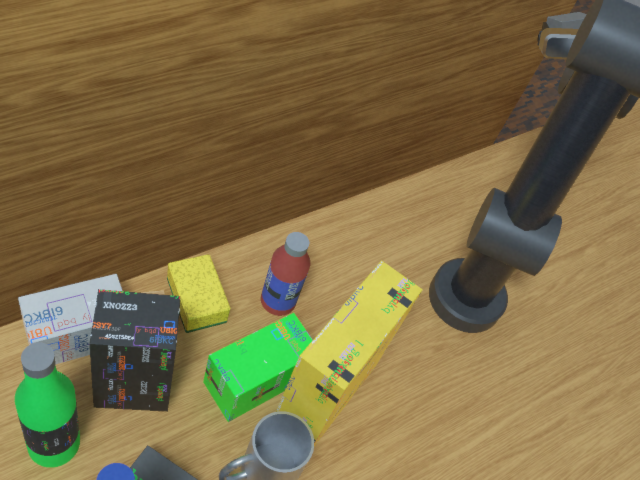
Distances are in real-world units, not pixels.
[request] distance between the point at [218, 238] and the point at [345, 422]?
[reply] Somewhere around 88.6 cm.
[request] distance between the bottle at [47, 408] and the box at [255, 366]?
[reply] Somewhere around 25.5 cm.
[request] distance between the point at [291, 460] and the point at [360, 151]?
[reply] Somewhere around 102.6 cm.
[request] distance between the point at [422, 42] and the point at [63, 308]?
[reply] Somewhere around 99.8 cm.
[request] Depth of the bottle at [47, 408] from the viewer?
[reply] Its depth is about 77.9 cm.
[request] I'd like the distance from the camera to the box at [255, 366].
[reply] About 94.0 cm from the camera.
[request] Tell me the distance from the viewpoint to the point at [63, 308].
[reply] The camera is 93.7 cm from the point at [63, 308].
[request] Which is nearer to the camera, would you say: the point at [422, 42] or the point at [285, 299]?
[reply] The point at [285, 299] is in front.
